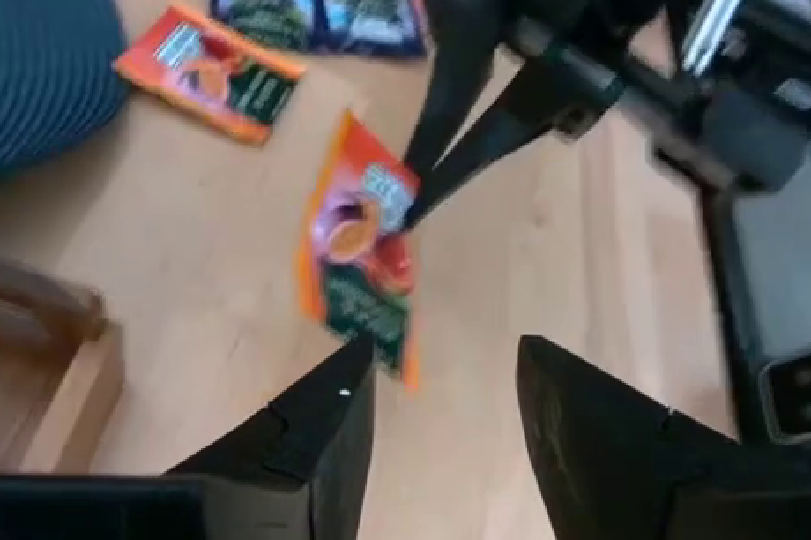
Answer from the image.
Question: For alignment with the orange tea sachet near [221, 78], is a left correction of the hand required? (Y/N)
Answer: Y.

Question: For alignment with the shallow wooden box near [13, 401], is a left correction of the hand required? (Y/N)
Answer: Y.

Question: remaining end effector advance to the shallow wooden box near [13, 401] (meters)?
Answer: Approximately 0.057m.

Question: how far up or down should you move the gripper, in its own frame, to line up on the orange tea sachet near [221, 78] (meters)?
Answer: You'd move 0.043m up.

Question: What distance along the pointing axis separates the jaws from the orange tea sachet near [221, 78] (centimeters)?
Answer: 20.1cm more.

